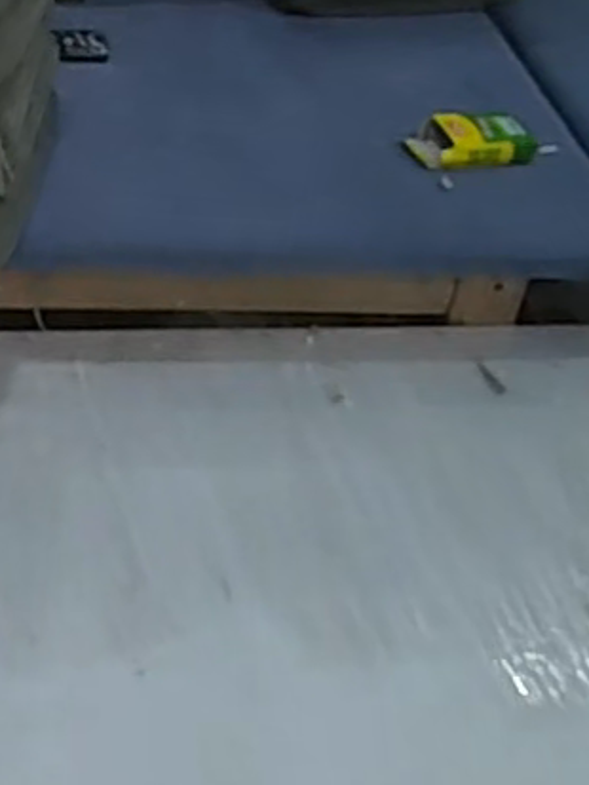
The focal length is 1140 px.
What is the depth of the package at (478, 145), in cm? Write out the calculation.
Opposite edges: (401, 142), (538, 143)
Actual span ≈ 17.3 cm
Span in the image = √((538 - 401)² + (143 - 142)²) = 137 px
Depth = focal length × actual span / span in the image = 1140 × 17.3 / 137 = 144.0 cm
